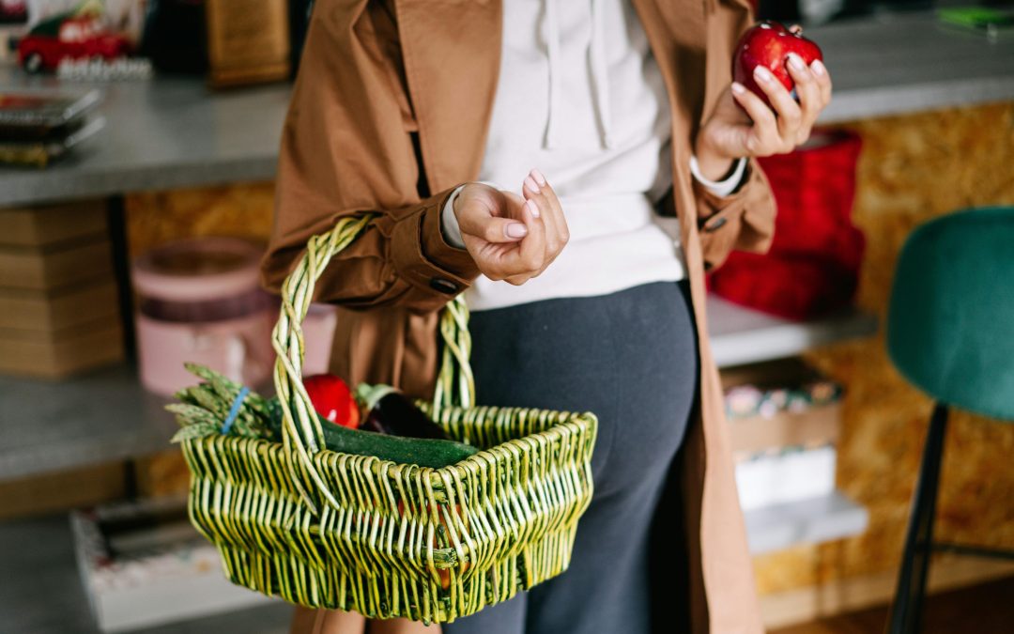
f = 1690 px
(1) Camera-to-spot at pixel <533, 297> range?
Solution: 169cm
(2) Between the pink round container @ <203, 313> and the purple eggplant @ <395, 414>, what's closest to the camera?
Solution: the purple eggplant
(3) camera to the red handbag @ <804, 233> longer than camera to the spot at pixel <366, 372>?
Solution: yes
